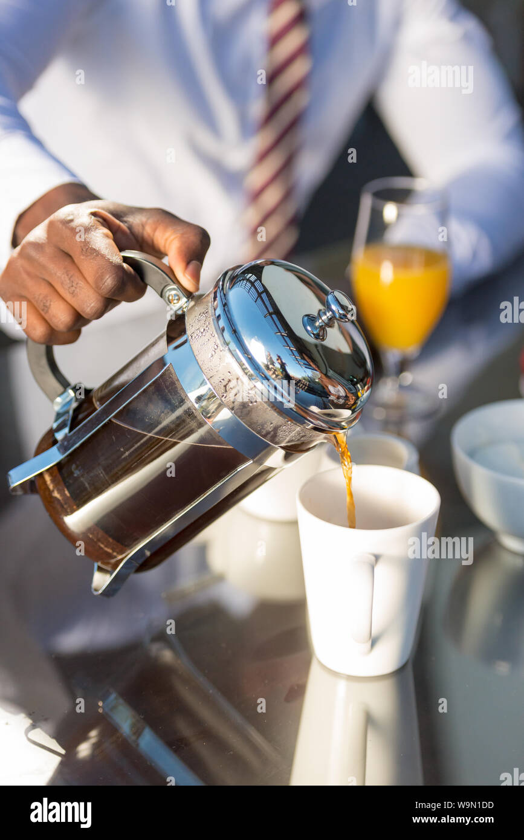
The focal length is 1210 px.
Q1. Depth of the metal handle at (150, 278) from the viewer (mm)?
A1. roughly 618 mm

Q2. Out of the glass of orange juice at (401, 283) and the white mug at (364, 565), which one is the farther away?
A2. the glass of orange juice

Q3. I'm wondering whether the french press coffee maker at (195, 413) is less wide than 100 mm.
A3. no

